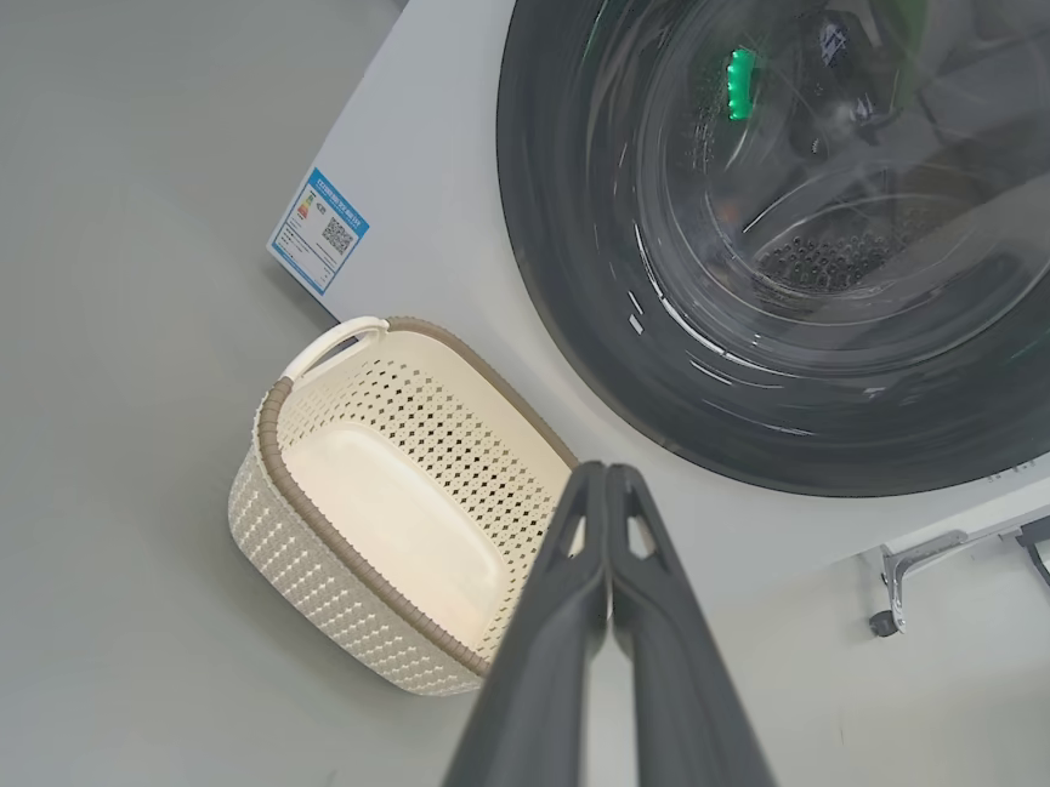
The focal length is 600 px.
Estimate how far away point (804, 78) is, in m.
0.338
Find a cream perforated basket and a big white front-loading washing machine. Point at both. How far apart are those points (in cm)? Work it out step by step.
Cream perforated basket: pixel (406, 468), depth ≈ 52.2 cm
Big white front-loading washing machine: pixel (826, 201), depth ≈ 37.3 cm
Offset in the image plane ≈ 36.6 cm
Depth offset = 52.2 − 37.3 = 14.9 cm
Straight-line distance = √(offset in the image plane² + depth offset²) = √(36.6² + 14.9²) = 39.5 cm
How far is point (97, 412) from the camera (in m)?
0.388
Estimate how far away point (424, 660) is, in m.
0.377
